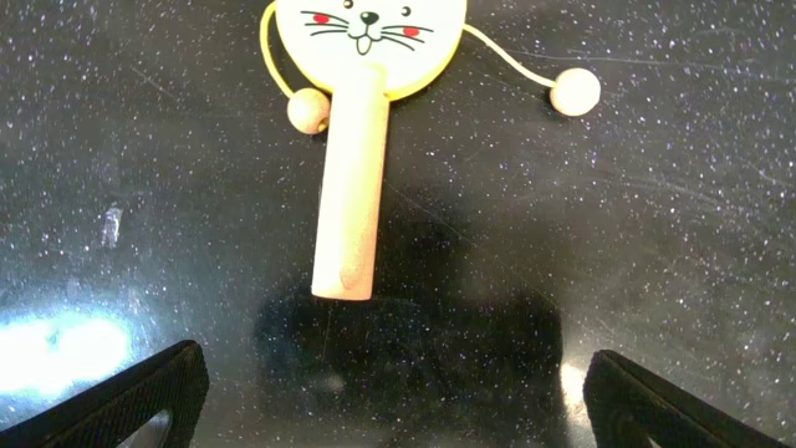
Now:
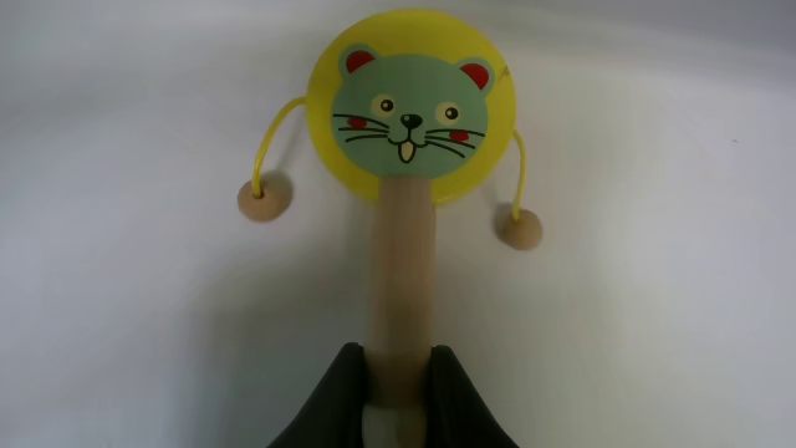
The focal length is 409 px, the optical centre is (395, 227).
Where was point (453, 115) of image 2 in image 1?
moved
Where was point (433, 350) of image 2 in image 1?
on the gripper
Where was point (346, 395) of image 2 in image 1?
on the gripper
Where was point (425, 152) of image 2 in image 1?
moved
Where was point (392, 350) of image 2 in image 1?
moved
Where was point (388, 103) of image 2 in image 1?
moved
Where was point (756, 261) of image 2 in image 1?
out of view
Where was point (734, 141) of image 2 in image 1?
out of view
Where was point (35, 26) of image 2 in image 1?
out of view
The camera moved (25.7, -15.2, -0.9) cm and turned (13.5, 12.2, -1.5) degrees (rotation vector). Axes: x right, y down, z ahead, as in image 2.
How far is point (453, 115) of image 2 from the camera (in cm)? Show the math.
In image 1: it moved, so can't triangulate
Depth by eye ≈ 9.9 cm
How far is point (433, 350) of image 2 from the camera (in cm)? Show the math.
In image 1: it moves with the camera, so can't triangulate
Depth by eye ≈ 8.8 cm
